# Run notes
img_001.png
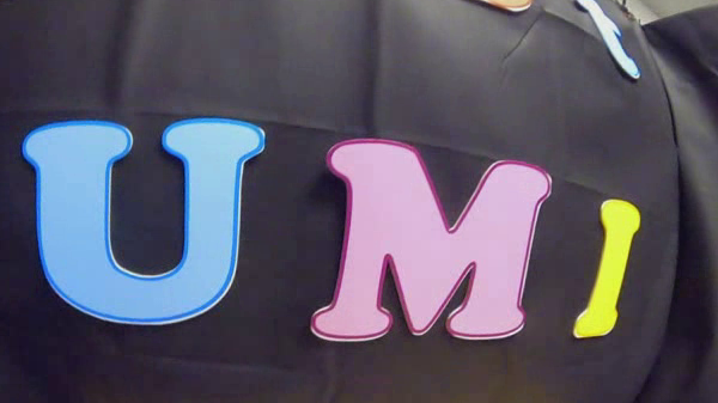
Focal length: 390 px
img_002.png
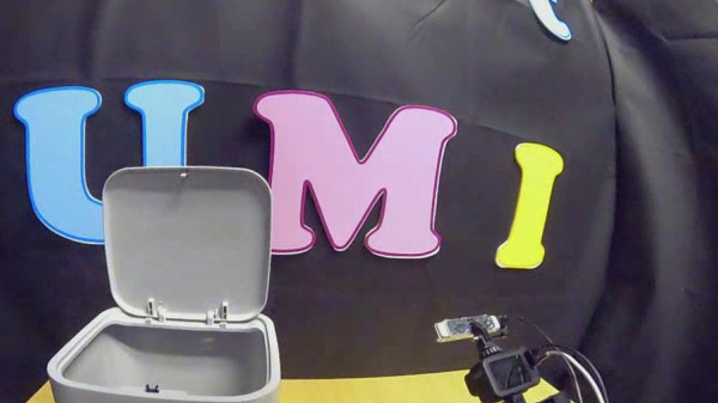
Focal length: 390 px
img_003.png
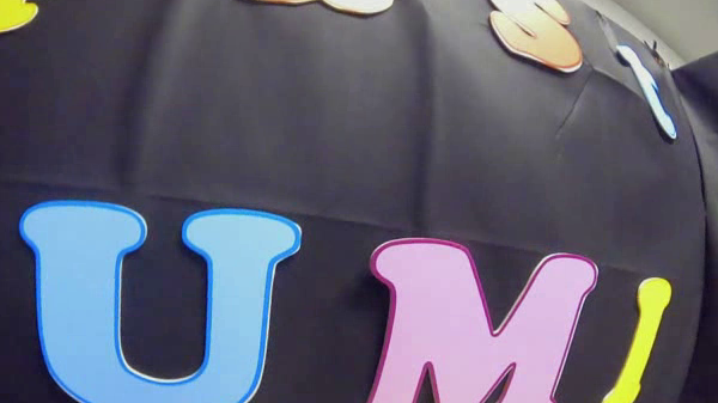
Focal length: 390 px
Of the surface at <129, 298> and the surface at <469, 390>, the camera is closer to the surface at <129, 298>.
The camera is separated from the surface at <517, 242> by 49.2 centimetres.
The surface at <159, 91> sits 39.2 centimetres from the camera.
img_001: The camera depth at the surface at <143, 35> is 42.4 centimetres.
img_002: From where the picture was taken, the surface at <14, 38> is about 41.4 centimetres away.
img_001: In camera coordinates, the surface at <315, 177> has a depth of 50.3 centimetres.
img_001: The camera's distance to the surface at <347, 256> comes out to 51.3 centimetres.
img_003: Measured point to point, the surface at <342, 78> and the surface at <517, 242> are 32.8 centimetres apart.
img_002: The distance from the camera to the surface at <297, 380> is 71.9 centimetres.
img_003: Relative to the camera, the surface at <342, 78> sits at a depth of 46.3 centimetres.
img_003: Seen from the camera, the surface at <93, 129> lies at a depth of 36.2 centimetres.
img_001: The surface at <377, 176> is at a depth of 52.1 centimetres.
